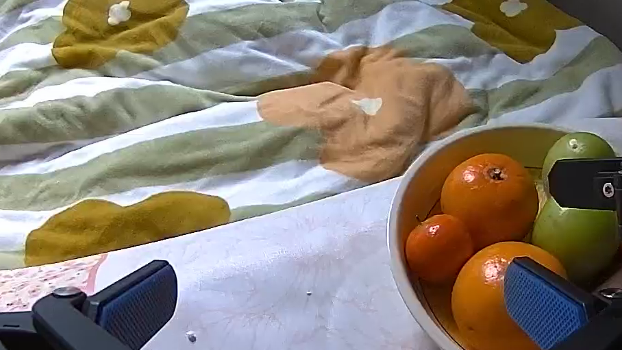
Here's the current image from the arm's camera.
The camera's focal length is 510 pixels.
Pushed sideways the short way to the frame's border, which border does the green apple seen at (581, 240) hit, right or left?
Right.
Suppose another picture is butted against this photo's left edge. Is the green apple nearer that shared border than the opposite edge?
No.
